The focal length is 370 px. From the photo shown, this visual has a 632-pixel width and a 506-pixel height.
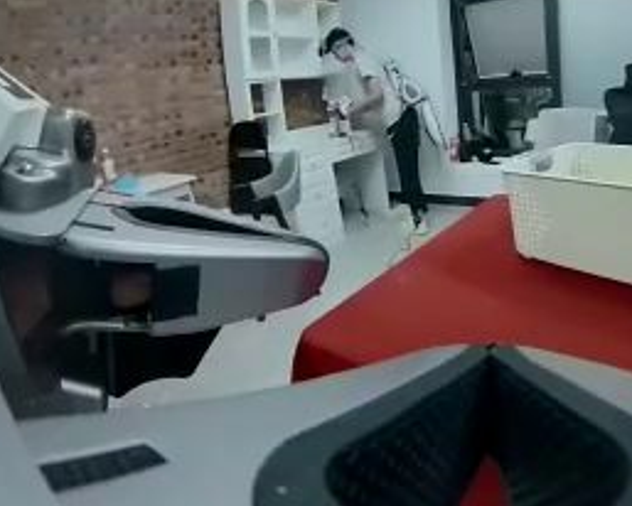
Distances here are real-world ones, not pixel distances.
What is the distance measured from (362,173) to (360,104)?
66.8 cm

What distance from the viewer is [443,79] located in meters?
2.778

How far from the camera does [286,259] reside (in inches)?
6.50

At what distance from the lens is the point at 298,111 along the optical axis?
3244 millimetres

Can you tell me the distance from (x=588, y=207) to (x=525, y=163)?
0.166m

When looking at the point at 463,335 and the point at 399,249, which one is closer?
the point at 463,335

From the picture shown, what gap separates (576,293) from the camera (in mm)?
389

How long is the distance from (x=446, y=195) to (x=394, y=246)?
0.923 m

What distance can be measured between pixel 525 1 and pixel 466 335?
10.144 ft

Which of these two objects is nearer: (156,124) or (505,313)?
(505,313)

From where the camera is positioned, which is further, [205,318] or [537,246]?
[537,246]

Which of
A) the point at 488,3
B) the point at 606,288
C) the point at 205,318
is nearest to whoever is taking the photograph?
the point at 205,318

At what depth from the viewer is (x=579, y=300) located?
14.79 inches

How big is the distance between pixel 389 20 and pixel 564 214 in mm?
3169

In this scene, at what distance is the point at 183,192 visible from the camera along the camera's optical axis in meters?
2.255

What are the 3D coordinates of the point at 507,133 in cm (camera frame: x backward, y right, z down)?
(-283.6, 161.1, -102.7)

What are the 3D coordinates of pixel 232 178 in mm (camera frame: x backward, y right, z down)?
(-2972, -639, -538)

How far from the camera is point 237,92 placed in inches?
106.87

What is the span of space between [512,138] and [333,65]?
1.732 metres

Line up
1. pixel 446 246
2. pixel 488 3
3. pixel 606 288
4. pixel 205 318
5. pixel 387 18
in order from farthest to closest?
pixel 387 18, pixel 488 3, pixel 446 246, pixel 606 288, pixel 205 318

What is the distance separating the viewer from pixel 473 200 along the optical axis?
296.0 centimetres

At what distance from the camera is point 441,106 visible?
9.370 ft

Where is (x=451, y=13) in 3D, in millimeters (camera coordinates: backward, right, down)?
(-2658, 1006, -2063)
